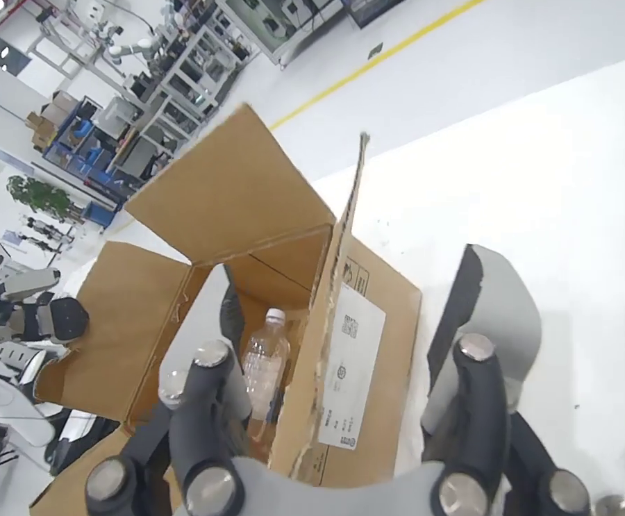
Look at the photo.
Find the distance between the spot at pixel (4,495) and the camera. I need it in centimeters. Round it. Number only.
324
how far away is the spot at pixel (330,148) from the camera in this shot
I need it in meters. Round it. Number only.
2.11
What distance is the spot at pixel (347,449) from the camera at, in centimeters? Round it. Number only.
27
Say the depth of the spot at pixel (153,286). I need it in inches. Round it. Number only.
18
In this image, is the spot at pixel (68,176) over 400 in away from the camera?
nope
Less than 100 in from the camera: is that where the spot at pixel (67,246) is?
nope
